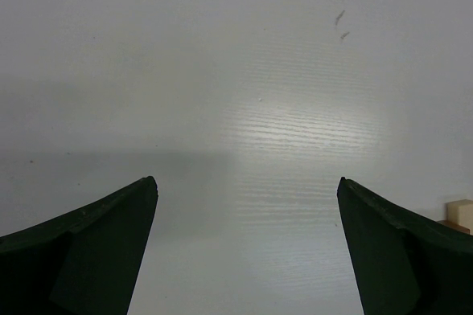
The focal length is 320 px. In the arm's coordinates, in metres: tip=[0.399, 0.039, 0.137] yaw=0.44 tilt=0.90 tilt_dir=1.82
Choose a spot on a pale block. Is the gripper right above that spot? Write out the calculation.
Pale block: pixel (463, 212)
Going straight down, the gripper lands at: (217, 169)
Offset right in the picture: about 0.252 m
Offset up in the picture: about -0.051 m
Picture right, in the arm's axes = (cos(yaw), sin(yaw)) = (cos(0.44), sin(0.44)) = (0.905, 0.426)
Picture up, in the arm's axes = (-sin(yaw), cos(yaw)) = (-0.426, 0.905)
Move = offset right * picture right + offset up * picture up = 0.252 * (0.905, 0.426) + (-0.051) * (-0.426, 0.905) = (0.250, 0.061) m
Target = tip + move = (0.399, 0.039) + (0.250, 0.061) = (0.649, 0.100) m
Length of the move = sqrt(0.250^2 + 0.061^2) = 0.257 m
Lined up (within 0.02 m)? 0.257 >= 0.02, so no
